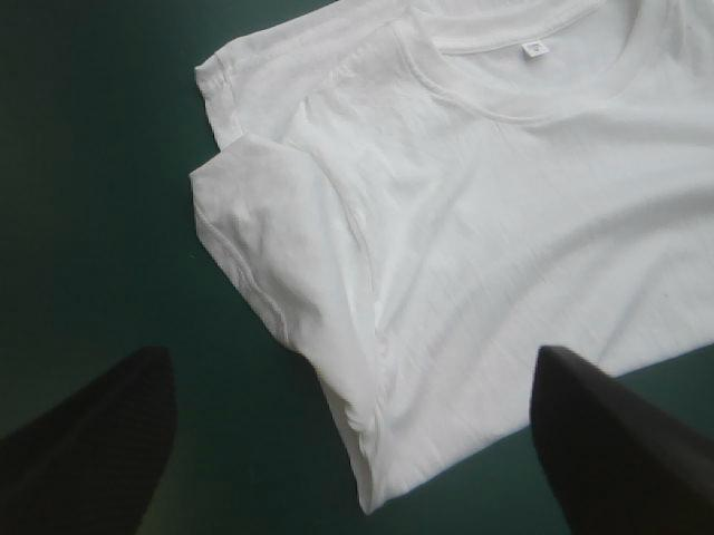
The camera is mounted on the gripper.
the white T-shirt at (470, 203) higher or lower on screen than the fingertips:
higher
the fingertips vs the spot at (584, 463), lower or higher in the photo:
higher
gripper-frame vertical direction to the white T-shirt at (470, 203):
down
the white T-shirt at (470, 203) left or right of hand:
right
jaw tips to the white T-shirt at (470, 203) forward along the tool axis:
0.245 m
